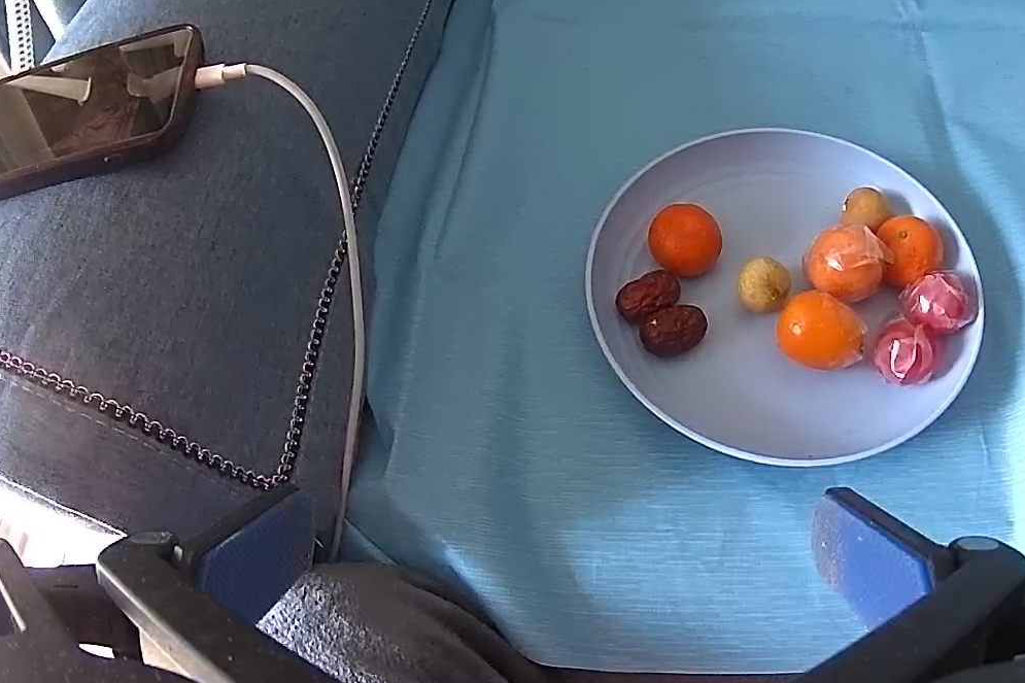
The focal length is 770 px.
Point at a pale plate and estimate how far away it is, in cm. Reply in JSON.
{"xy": [771, 189], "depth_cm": 40.1}
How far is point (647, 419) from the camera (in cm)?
34.6
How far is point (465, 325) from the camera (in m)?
0.38
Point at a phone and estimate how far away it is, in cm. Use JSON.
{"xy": [112, 105], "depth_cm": 27.4}
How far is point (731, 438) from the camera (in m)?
0.33
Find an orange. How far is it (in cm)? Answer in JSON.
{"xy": [822, 333], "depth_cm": 33.0}
